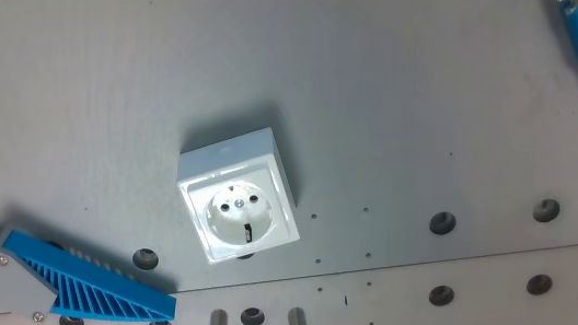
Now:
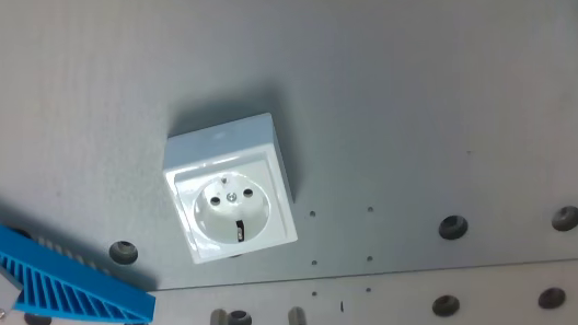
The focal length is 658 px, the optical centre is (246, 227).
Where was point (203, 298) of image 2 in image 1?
[219, 297]
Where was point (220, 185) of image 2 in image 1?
[228, 193]
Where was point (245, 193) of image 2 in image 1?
[251, 199]
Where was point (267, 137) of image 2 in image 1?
[268, 149]
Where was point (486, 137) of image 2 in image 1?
[466, 139]
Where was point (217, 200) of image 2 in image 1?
[226, 207]
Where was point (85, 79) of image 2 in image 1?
[106, 106]
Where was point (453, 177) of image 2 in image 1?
[439, 177]
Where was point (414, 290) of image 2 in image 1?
[411, 282]
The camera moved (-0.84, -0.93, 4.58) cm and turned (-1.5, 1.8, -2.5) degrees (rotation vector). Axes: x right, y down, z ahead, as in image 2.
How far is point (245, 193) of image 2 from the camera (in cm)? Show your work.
Match in image 1: (251, 199)
Lens distortion: small
With the camera's turn undone = (251, 199) rotated by (1.5, -1.8, 2.5) degrees = (232, 182)
Shift in x = 232 − 245 = -13 px
Pixels from centre = 232 − 246 = -14 px
Depth = (focal length × move right − pixels from centre × move ahead) ÷ shift = (658 × (-0.84) − (-14) × 4.58) ÷ (-13) = (-552.72 − (-64.12)) ÷ (-13) = -488.6 ÷ (-13) = 37.6 cm
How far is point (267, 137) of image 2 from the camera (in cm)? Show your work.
Match in image 1: (268, 149)
Lens distortion: small
With the camera's turn undone = (268, 149) rotated by (1.5, -1.8, 2.5) degrees = (251, 132)
Shift in x = 251 − 267 = -16 px
Pixels from centre = 251 − 246 = 5 px
Depth = (focal length × move right − pixels from centre × move ahead) ÷ shift = (658 × (-0.84) − 5 × 4.58) ÷ (-16) = (-552.72 − 22.9) ÷ (-16) = -575.62 ÷ (-16) = 36.0 cm
